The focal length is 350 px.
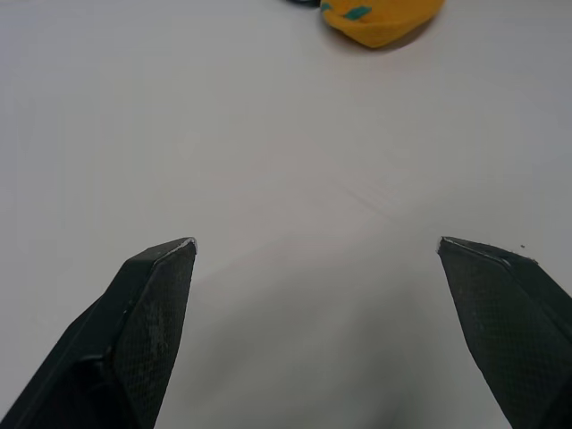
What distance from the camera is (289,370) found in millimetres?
115

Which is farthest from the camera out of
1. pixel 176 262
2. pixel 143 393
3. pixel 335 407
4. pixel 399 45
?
pixel 399 45

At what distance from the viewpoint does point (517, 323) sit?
6.7 centimetres

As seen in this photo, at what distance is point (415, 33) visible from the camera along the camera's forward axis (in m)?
0.233

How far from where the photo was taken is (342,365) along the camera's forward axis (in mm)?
118

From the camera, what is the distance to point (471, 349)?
0.085 meters

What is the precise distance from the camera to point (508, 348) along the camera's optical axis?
0.070 m

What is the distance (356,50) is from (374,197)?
0.114 m

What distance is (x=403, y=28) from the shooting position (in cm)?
22.6

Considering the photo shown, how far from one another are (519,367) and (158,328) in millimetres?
71

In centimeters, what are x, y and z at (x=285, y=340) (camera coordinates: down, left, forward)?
(4.4, 0.0, 12.2)

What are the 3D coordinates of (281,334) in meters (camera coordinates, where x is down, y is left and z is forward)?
(0.042, 0.002, 0.123)

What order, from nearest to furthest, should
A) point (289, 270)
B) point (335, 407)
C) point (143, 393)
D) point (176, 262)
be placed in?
point (143, 393), point (176, 262), point (335, 407), point (289, 270)

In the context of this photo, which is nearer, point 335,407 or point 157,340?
point 157,340

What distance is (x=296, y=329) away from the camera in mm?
126

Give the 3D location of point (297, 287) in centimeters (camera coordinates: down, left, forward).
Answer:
(2.9, -0.4, 13.7)

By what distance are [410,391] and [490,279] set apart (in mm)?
48

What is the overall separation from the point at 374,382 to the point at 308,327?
0.028 metres

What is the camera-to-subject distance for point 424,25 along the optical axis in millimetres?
238

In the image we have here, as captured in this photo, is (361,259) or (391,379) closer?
(391,379)

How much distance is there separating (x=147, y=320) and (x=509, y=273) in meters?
0.072

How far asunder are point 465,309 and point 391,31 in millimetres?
197

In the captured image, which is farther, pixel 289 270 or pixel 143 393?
pixel 289 270
